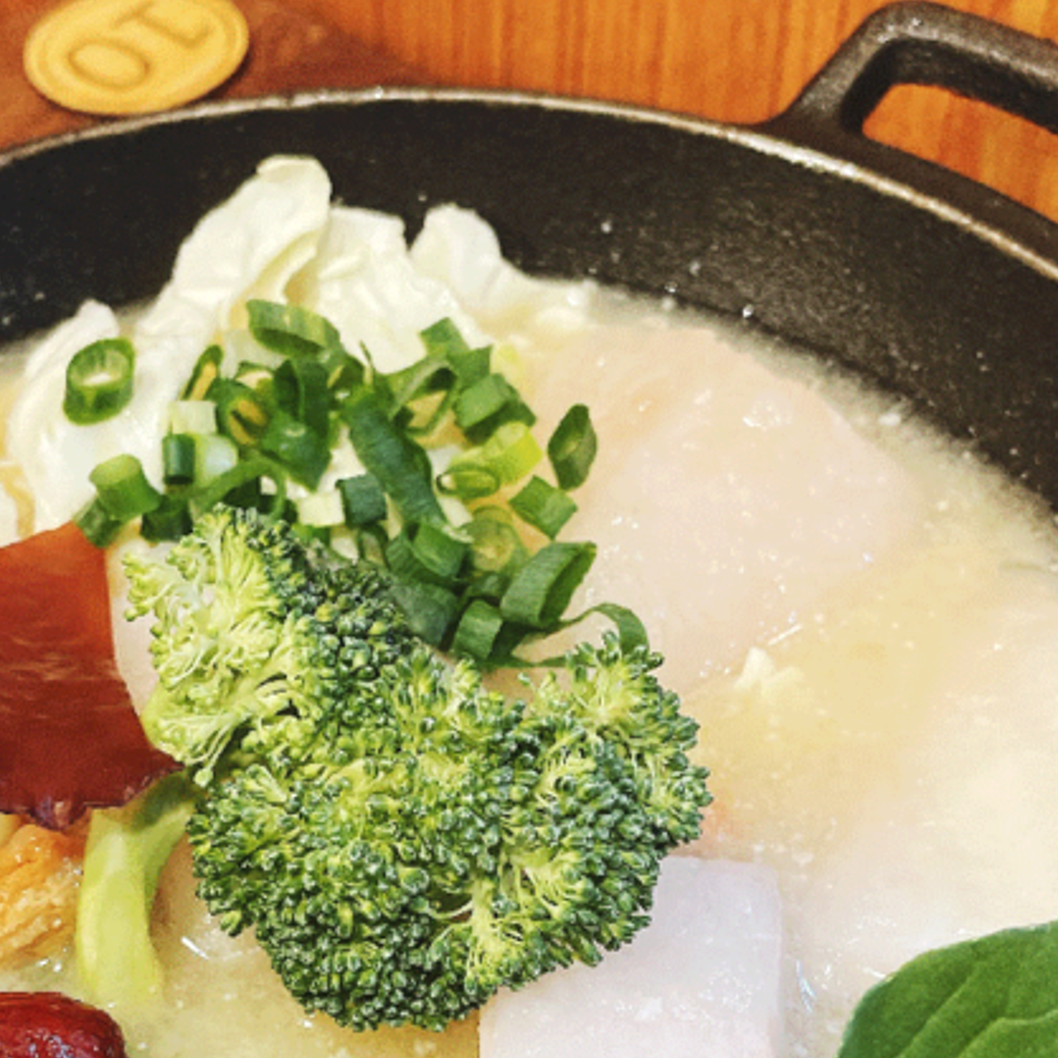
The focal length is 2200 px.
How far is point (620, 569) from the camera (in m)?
0.32
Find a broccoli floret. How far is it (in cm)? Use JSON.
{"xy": [402, 782], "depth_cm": 27.1}
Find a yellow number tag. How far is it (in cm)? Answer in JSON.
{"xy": [135, 46], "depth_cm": 42.2}
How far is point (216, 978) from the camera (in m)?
0.30
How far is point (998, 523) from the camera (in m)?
0.34
